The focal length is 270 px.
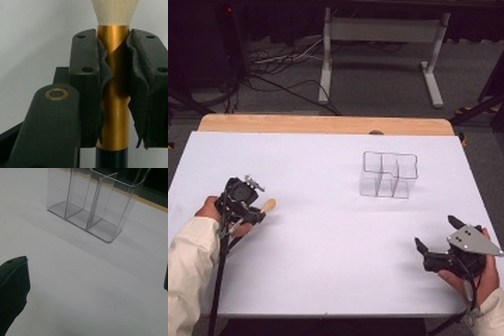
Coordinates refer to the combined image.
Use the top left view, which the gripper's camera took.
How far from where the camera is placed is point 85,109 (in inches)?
3.23

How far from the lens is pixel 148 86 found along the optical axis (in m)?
0.080

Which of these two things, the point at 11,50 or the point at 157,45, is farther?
the point at 11,50

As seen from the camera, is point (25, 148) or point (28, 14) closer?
point (25, 148)

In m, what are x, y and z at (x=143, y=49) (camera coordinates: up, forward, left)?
(0.012, 0.092, -0.021)

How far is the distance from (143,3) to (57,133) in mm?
96

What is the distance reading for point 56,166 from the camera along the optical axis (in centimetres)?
5.5

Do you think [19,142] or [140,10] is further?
[140,10]

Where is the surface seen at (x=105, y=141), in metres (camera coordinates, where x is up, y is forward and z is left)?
(-0.021, 0.102, -0.008)

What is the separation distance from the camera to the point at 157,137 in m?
0.086

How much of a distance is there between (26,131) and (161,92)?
0.040m

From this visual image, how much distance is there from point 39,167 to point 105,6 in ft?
0.214

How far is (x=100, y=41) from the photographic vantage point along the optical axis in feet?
0.337

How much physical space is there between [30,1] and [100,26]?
0.052m

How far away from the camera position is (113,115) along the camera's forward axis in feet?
0.329

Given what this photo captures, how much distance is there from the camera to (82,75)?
7.9 centimetres

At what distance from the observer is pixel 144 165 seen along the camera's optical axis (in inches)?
5.24
